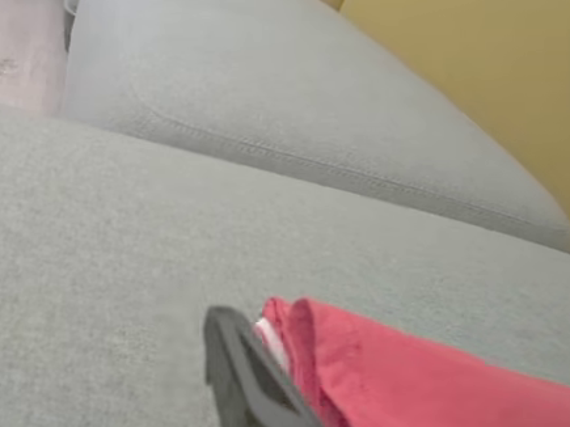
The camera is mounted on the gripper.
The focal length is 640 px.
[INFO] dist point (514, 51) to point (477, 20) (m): 0.140
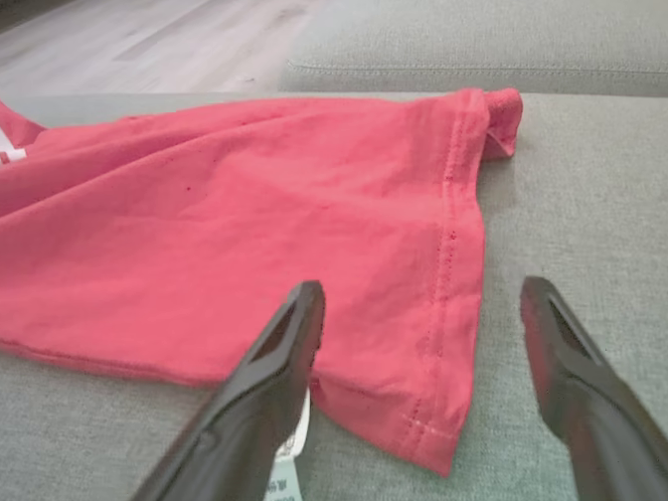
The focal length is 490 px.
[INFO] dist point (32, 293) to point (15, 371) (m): 0.032
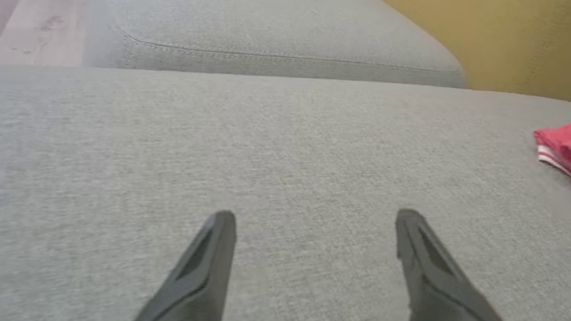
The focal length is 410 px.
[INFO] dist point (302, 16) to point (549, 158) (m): 0.393
